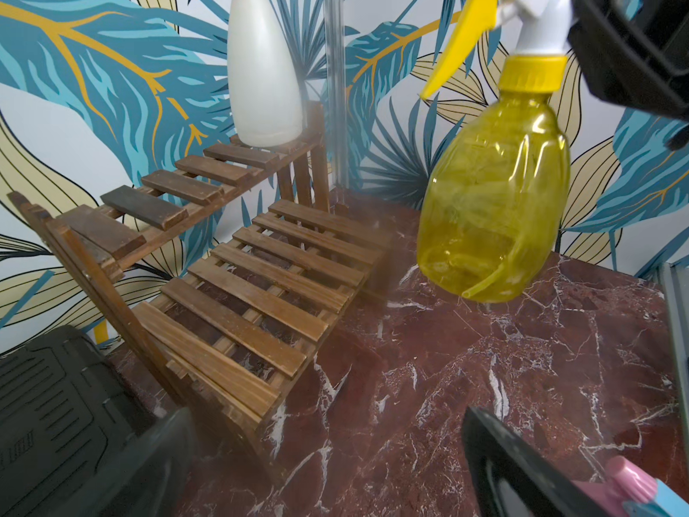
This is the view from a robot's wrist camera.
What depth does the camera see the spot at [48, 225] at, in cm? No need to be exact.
18

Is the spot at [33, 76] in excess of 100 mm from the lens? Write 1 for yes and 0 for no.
1

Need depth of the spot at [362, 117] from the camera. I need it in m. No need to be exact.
0.77

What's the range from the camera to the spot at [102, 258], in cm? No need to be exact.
20

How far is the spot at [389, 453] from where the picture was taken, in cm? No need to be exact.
35

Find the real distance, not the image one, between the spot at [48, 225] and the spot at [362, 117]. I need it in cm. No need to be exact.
72

